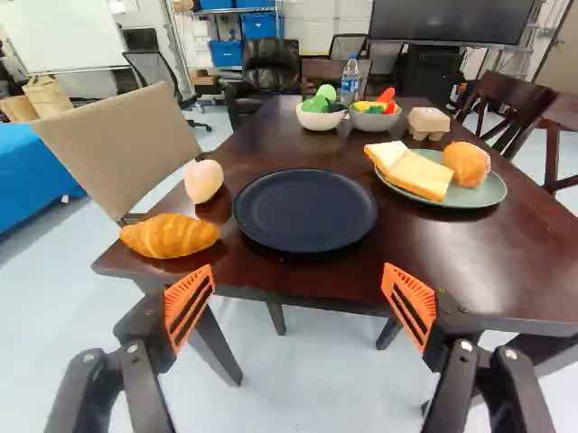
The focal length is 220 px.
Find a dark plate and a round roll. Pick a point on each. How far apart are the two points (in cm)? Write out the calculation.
Dark plate: at (305, 208), depth ≈ 39.5 cm
Round roll: at (467, 163), depth ≈ 43.0 cm
Offset across the image ≈ 34.0 cm
Depth offset = 43.0 − 39.5 = 3.5 cm
Straight-line distance = √(offset across the image² + depth offset²) = √(34.0² + 3.5²) = 34.2 cm
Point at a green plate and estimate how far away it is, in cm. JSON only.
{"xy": [484, 191], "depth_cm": 42.4}
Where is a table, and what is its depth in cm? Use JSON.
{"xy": [507, 271], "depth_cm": 29.0}
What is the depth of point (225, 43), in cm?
296.6
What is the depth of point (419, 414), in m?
0.714
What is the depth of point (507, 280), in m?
0.277
